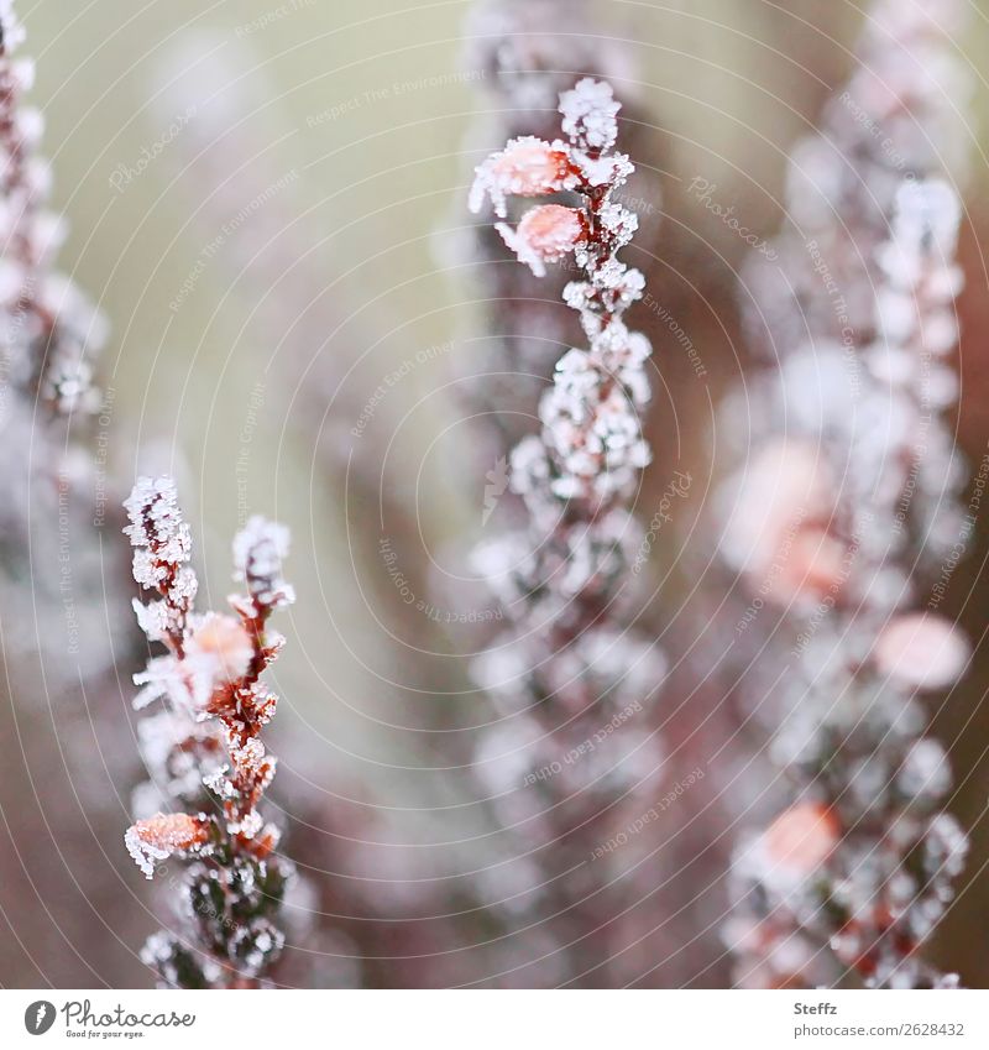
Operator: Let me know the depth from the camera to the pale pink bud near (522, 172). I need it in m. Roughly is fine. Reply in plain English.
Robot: The distance from the camera to the pale pink bud near (522, 172) is 0.06 meters.
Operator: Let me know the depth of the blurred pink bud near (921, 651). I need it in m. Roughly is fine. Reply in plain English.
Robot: The distance from the camera to the blurred pink bud near (921, 651) is 0.07 meters.
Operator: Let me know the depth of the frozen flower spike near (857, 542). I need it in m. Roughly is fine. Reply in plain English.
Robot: The distance from the camera to the frozen flower spike near (857, 542) is 0.07 meters.
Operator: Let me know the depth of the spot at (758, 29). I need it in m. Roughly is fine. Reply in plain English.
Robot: The distance from the camera to the spot at (758, 29) is 0.06 meters.
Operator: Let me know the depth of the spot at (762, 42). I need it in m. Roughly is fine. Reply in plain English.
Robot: The distance from the camera to the spot at (762, 42) is 0.06 meters.
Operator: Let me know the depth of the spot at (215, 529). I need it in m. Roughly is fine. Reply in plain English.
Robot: The distance from the camera to the spot at (215, 529) is 0.06 meters.
